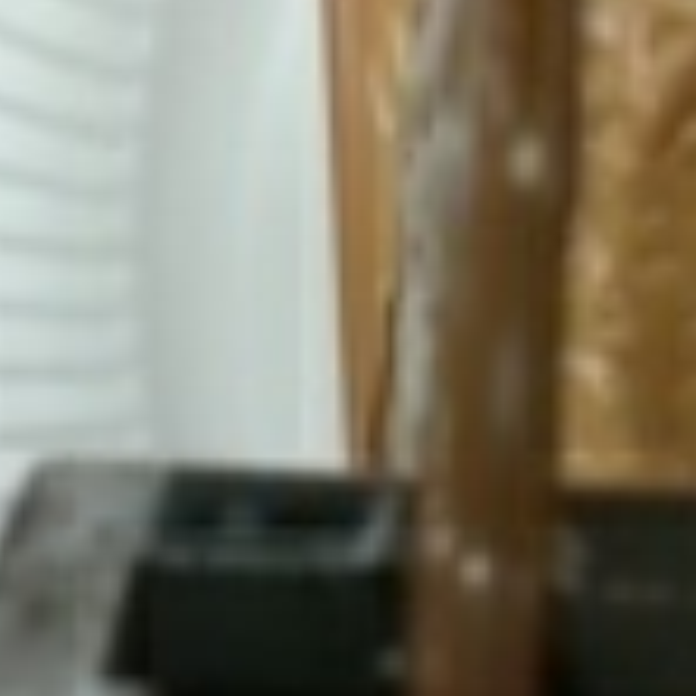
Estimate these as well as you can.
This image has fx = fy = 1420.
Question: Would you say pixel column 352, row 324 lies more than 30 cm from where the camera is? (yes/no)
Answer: no

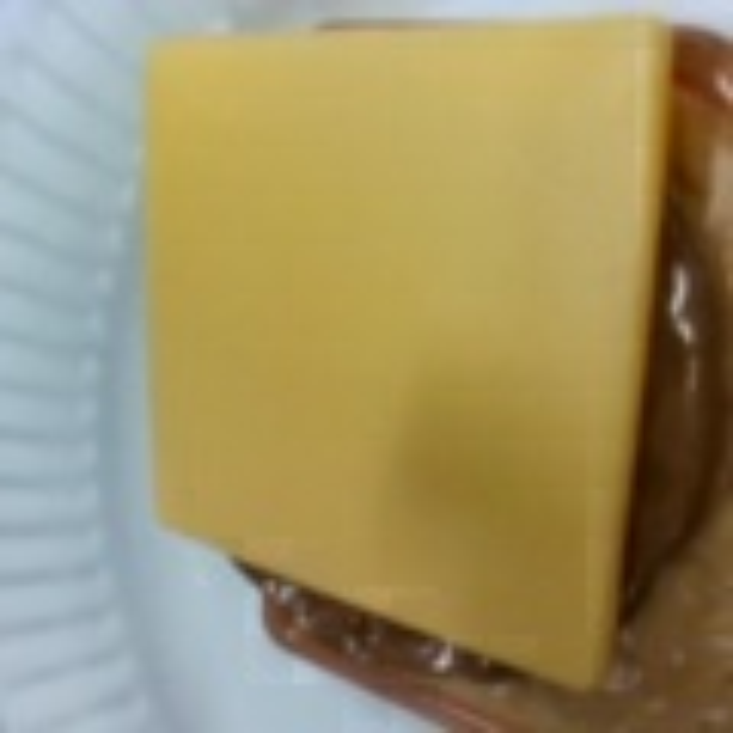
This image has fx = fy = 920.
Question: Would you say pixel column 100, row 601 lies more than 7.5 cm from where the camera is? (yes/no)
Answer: yes

